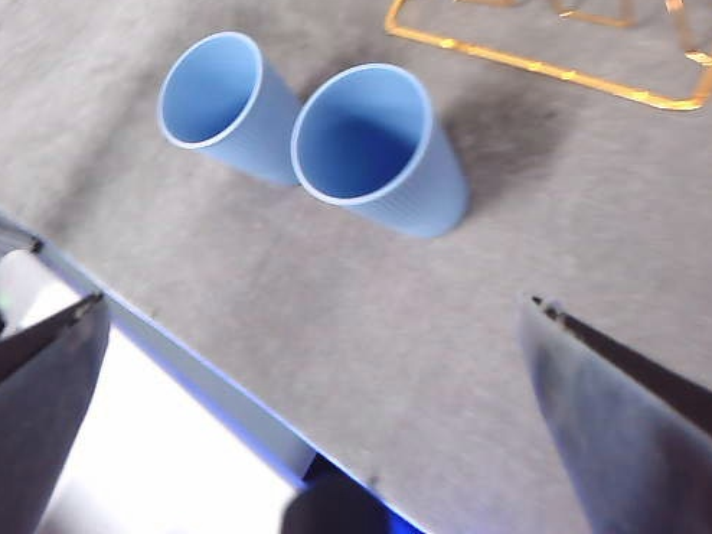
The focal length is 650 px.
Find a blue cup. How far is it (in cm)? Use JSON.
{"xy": [371, 152], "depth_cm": 42.9}
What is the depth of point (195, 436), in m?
0.461
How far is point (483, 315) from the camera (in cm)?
39.3
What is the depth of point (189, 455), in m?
0.457
